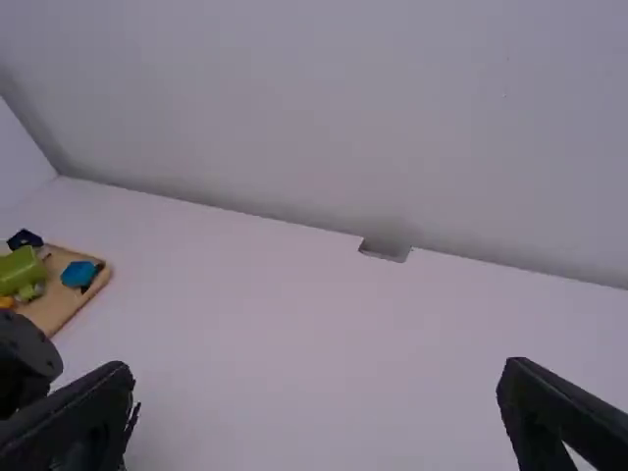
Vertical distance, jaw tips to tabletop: 27.6 cm.
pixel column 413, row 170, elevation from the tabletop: 9.9 cm.
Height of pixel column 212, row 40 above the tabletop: 25.3 cm.
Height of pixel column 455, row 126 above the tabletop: 15.9 cm.
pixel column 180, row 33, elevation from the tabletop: 26.3 cm.
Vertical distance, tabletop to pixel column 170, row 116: 14.8 cm.
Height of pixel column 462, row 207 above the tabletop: 5.5 cm.
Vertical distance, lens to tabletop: 36.4 cm.
